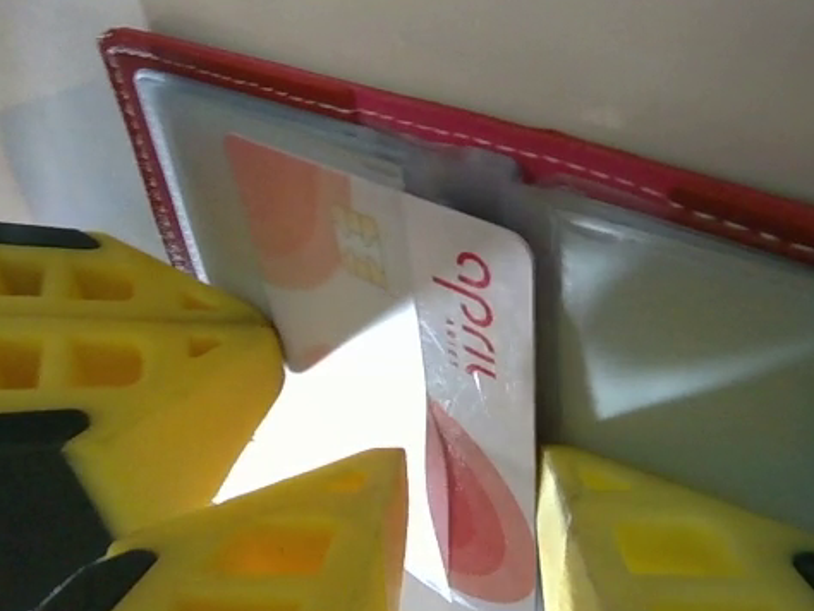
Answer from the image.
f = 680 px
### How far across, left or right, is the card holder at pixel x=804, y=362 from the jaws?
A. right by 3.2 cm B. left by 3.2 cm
A.

